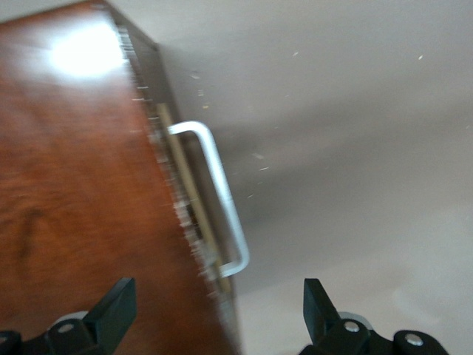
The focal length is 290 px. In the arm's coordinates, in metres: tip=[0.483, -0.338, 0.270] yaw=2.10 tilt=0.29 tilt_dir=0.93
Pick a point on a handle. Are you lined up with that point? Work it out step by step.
Handle: at (209, 142)
Where the gripper would land: (209, 159)
Offset right in the picture: about 0.000 m
Offset up in the picture: about 0.051 m
Picture right, in the arm's axes = (cos(yaw), sin(yaw)) = (cos(2.10), sin(2.10)) = (-0.505, 0.863)
Picture up, in the arm's axes = (-sin(yaw), cos(yaw)) = (-0.863, -0.505)
Move = offset right * picture right + offset up * picture up = 0.000 * (-0.505, 0.863) + 0.051 * (-0.863, -0.505) = (-0.044, -0.026) m
Goal = tip + move = (0.483, -0.338) + (-0.044, -0.026) = (0.439, -0.364) m
Length of the move = sqrt((-0.044)^2 + (-0.026)^2) = 0.051 m
Lined up (within 0.02 m)? 0.051 >= 0.02, so no
